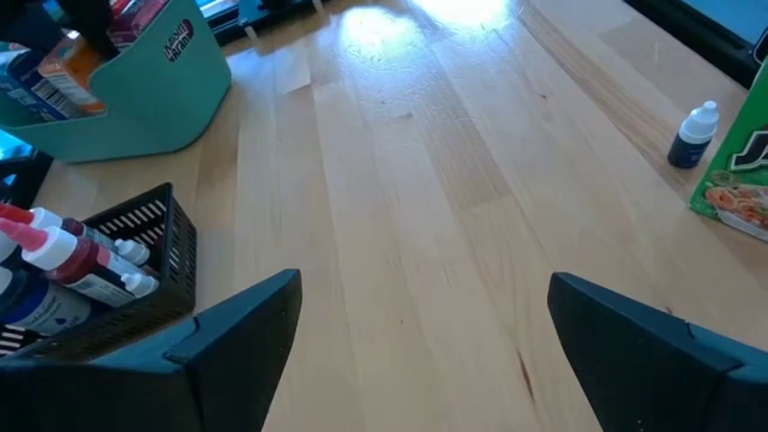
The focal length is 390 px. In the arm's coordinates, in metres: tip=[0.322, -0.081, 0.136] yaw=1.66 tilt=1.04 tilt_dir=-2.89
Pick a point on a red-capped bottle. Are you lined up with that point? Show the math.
Red-capped bottle: at (81, 264)
Spot straight below the gripper: (474, 406)
Offset right in the image ~ -0.253 m
Offset up in the image ~ 0.088 m
Image right, in the arm's axes = (cos(yaw), sin(yaw)) = (cos(1.66), sin(1.66)) = (-0.089, 0.996)
Image up, in the arm's axes = (-sin(yaw), cos(yaw)) = (-0.996, -0.089)
Move = offset right * image right + offset up * image up = -0.253 * (-0.089, 0.996) + 0.088 * (-0.996, -0.089) = (-0.065, -0.260) m
Target = tip + move = (0.322, -0.081) + (-0.065, -0.260) = (0.257, -0.341) m
Length of the move = sqrt((-0.065)**2 + (-0.260)**2) = 0.268 m
Lined up (within 0.02 m)? 0.268 >= 0.02, so no
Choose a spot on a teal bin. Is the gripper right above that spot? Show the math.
Teal bin: at (161, 85)
Spot straight below the gripper: (474, 406)
Offset right in the image ~ -0.276 m
Offset up in the image ~ 0.307 m
Image right, in the arm's axes = (cos(yaw), sin(yaw)) = (cos(1.66), sin(1.66)) = (-0.089, 0.996)
Image up, in the arm's axes = (-sin(yaw), cos(yaw)) = (-0.996, -0.089)
Move = offset right * image right + offset up * image up = -0.276 * (-0.089, 0.996) + 0.307 * (-0.996, -0.089) = (-0.281, -0.302) m
Target = tip + move = (0.322, -0.081) + (-0.281, -0.302) = (0.041, -0.383) m
Length of the move = sqrt((-0.281)**2 + (-0.302)**2) = 0.413 m
Lined up (within 0.02 m)? 0.413 >= 0.02, so no
